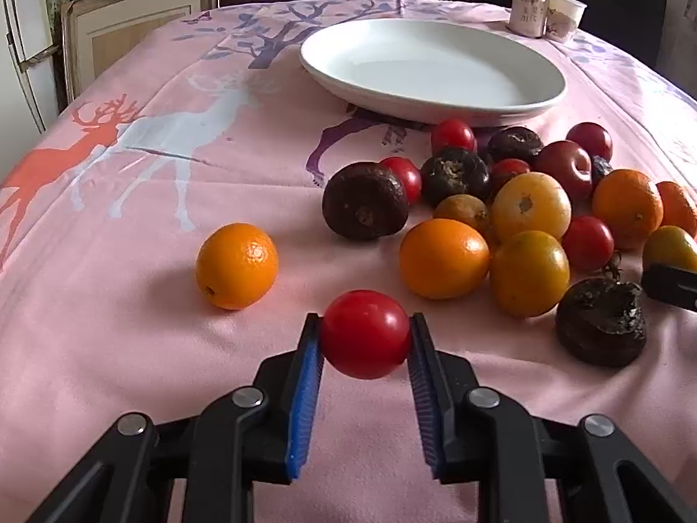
<question>Moving the small red tomato at x=367, y=333 horizontally to reach the pink deer-print cloth at x=90, y=269: right or left?</question>
<answer>left</answer>
<question>To end up at the pink deer-print cloth at x=90, y=269, does the small red tomato at x=367, y=333 have to move farther from the camera or closer to it?</question>
<answer>farther</answer>
<question>With the gripper camera view in mind, would the small red tomato at x=367, y=333 be narrower than 5 centimeters? Return a boolean.</question>
<answer>true</answer>
